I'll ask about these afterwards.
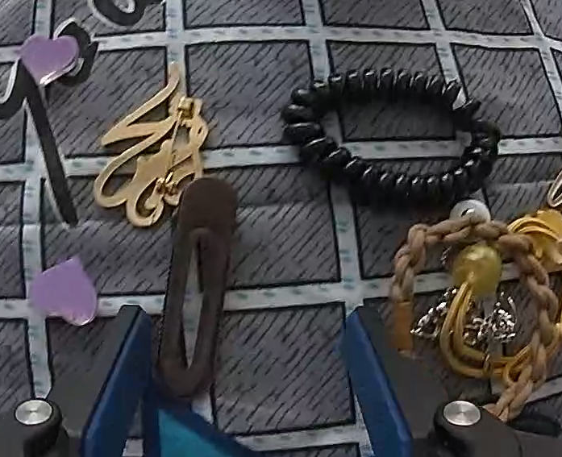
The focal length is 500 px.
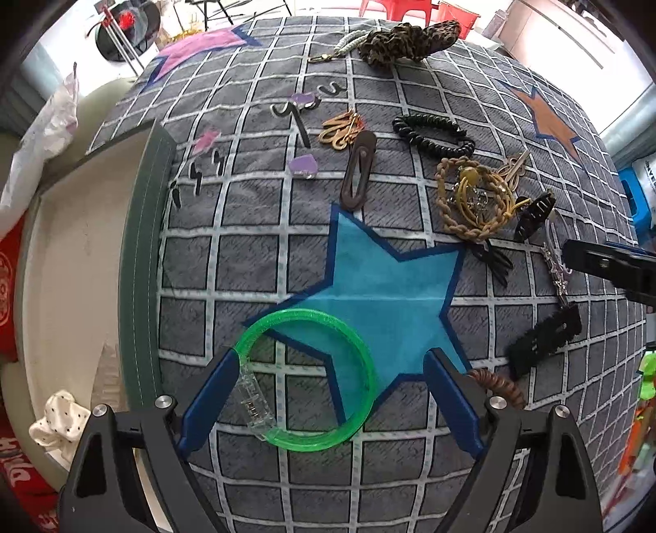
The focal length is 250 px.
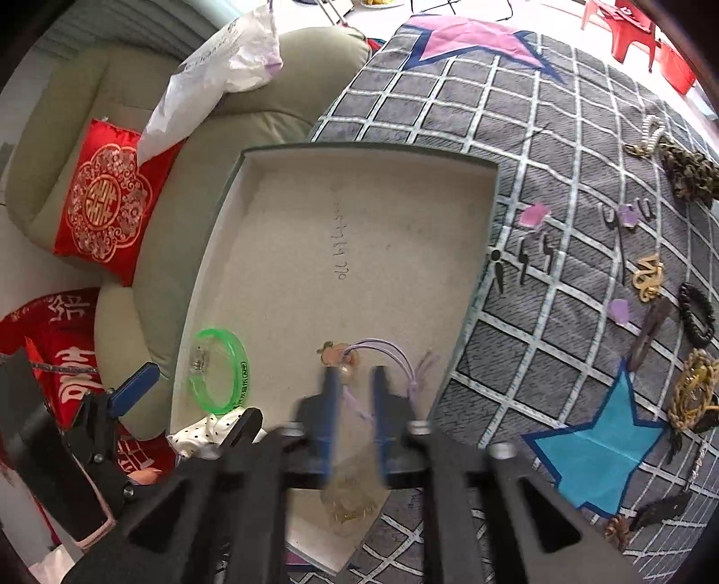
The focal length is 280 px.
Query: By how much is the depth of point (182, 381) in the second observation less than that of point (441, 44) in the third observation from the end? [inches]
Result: 1.0 inches
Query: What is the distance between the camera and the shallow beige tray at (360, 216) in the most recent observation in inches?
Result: approx. 7.3 inches
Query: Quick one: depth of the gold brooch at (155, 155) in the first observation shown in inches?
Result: approx. 5.3 inches
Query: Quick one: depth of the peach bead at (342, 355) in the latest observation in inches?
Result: approx. 7.1 inches
